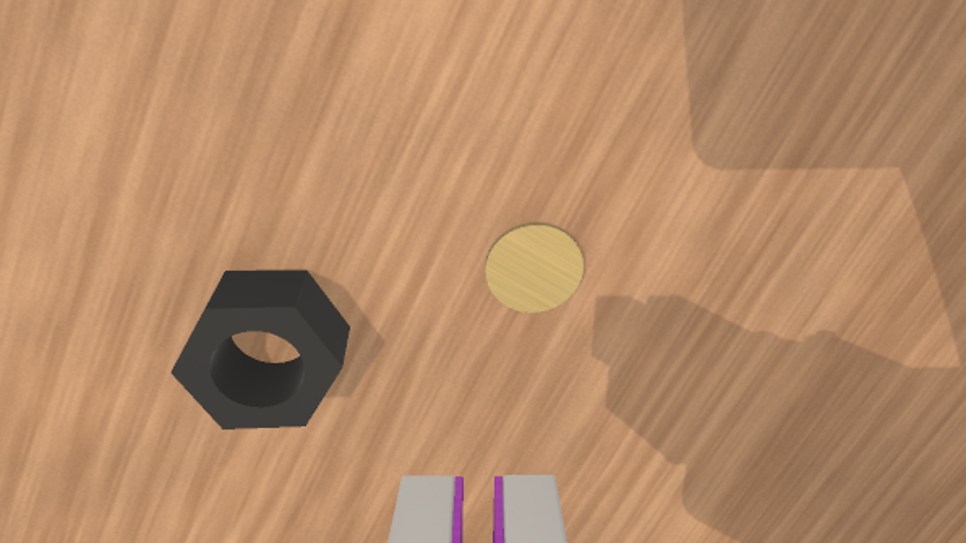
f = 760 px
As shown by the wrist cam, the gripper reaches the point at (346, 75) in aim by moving up.
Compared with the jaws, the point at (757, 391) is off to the right.
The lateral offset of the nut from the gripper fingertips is five centimetres left.
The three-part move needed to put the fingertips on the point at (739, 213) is six centimetres right, zero centimetres up and nine centimetres forward.
